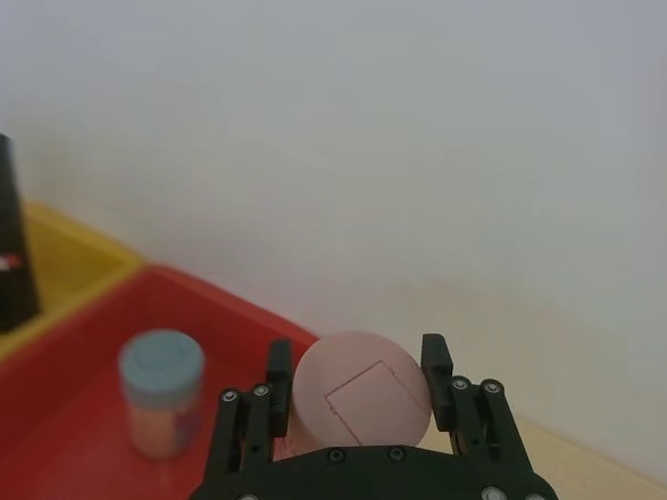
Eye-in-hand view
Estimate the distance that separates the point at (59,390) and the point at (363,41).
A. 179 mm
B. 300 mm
B.
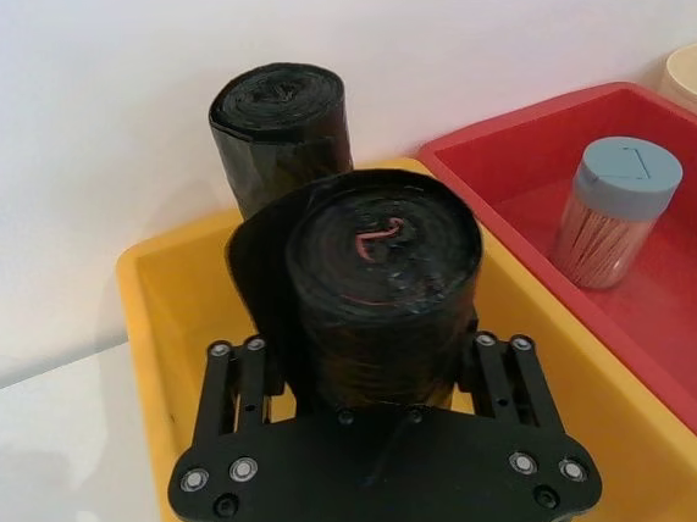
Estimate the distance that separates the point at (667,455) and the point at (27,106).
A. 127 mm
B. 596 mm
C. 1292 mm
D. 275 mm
D.
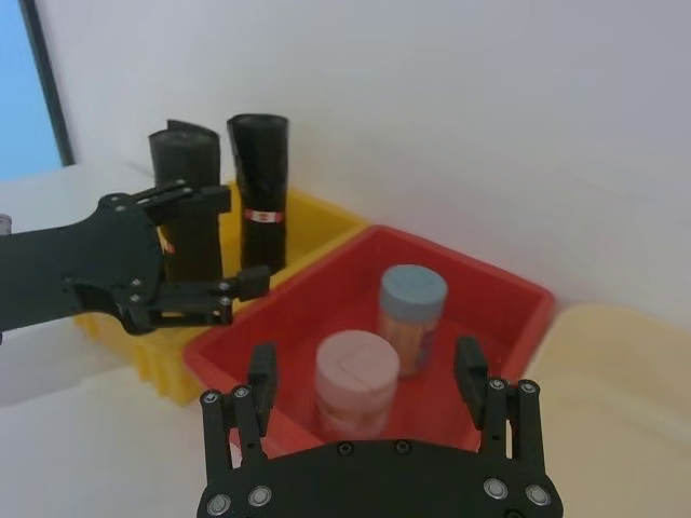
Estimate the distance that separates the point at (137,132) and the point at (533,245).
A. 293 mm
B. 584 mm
B.
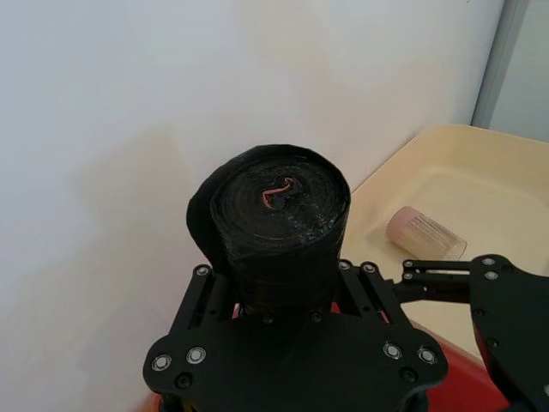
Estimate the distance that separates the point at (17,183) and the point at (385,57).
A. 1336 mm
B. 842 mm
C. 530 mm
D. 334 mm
D.
